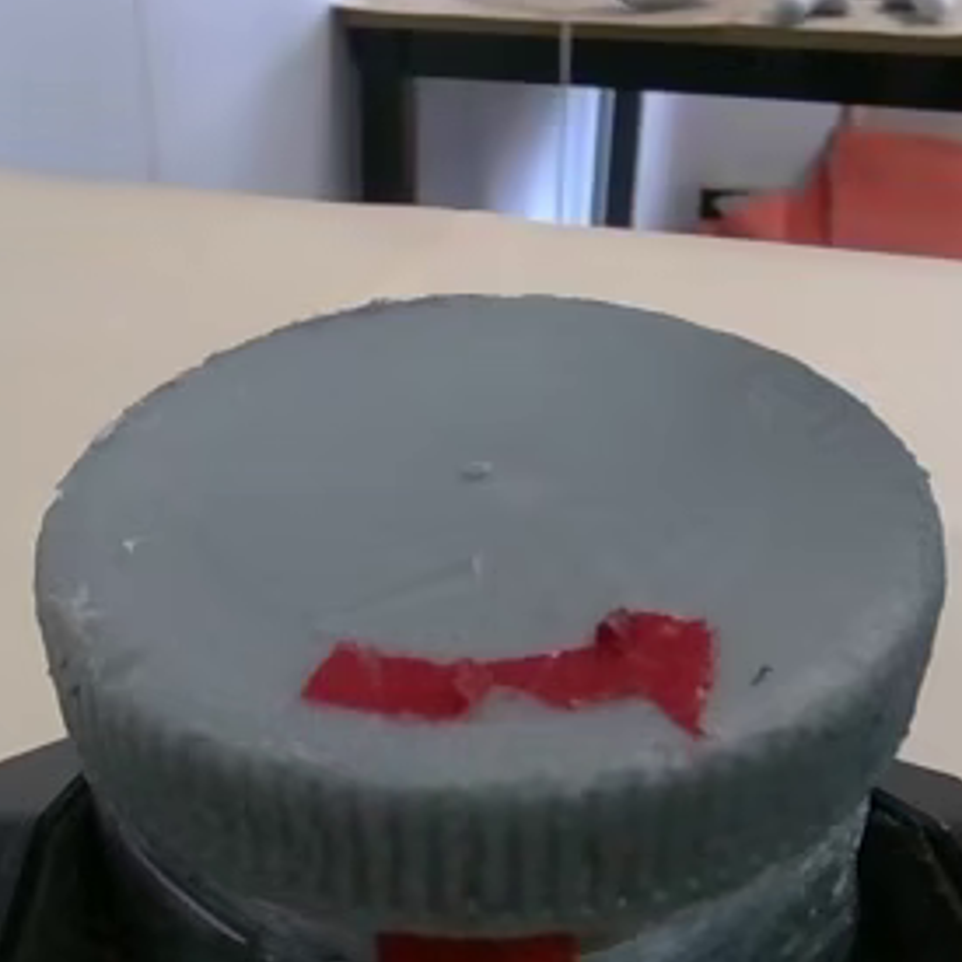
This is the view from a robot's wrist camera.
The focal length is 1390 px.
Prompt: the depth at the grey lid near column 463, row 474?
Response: 75 millimetres

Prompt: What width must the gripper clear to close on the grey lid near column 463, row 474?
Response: 43 millimetres

